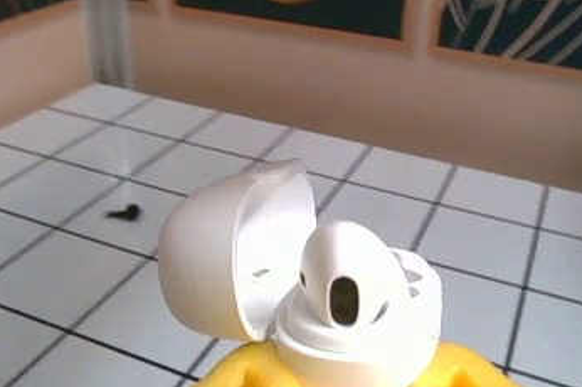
Does the seated white earbud at pixel [350, 273] sit sideways between the lid at pixel [229, 246] and the image's left edge? -> no
From the camera's view, to catch the seated white earbud at pixel [350, 273] before it topples sideways into the lid at pixel [229, 246], put the support on its right or left side? -> left
